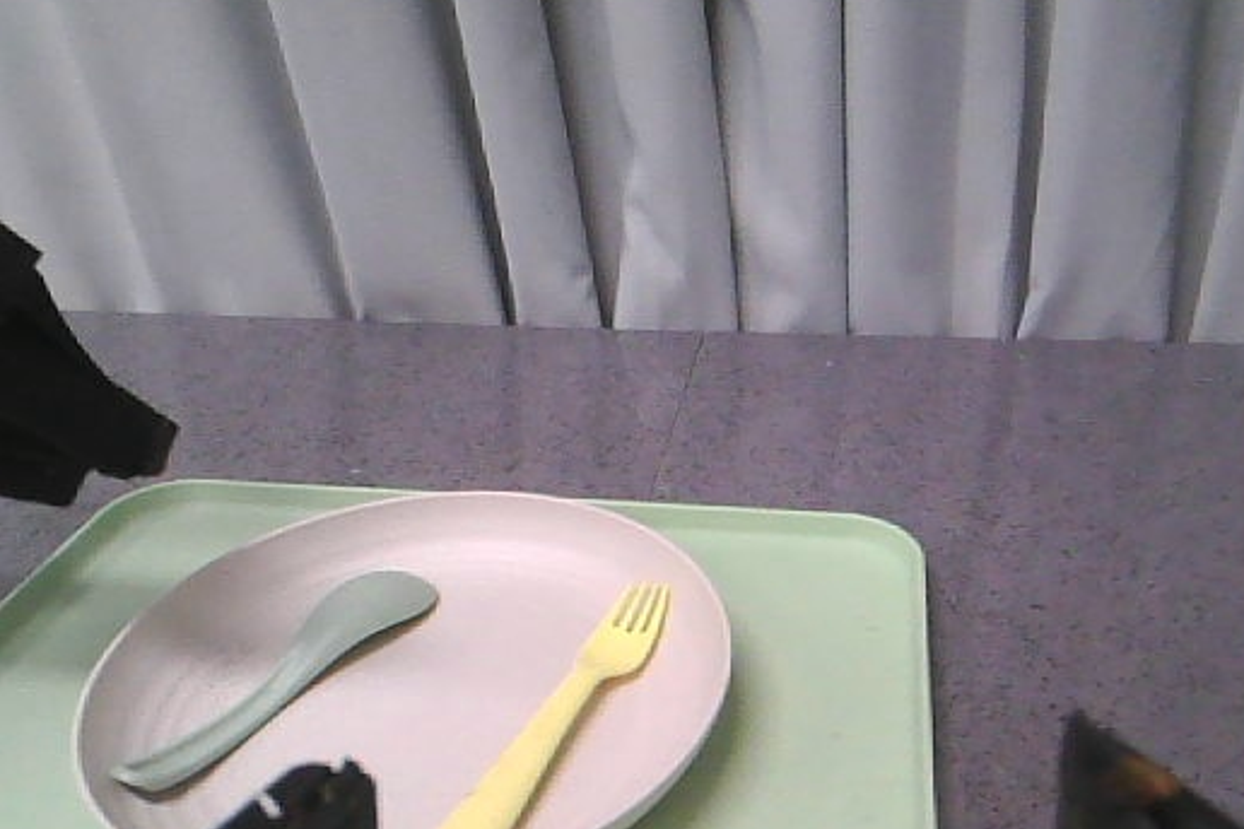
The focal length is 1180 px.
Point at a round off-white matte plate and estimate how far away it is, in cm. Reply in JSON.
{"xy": [529, 567], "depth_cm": 50.8}
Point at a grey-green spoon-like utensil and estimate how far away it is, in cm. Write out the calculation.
Position in the image: (379, 601)
Edge pixels: (124, 783), (414, 575)
Apparent size = √((414 − 124)² + (783 − 575)²) = 357 px
Physical size ≈ 14.0 cm
Distance from the camera = focal length × physical size ÷ apparent size = 1180 × 14.0 ÷ 357 = 46.3 cm
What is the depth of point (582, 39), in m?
0.69
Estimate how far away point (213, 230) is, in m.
0.78
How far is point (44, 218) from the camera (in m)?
0.80
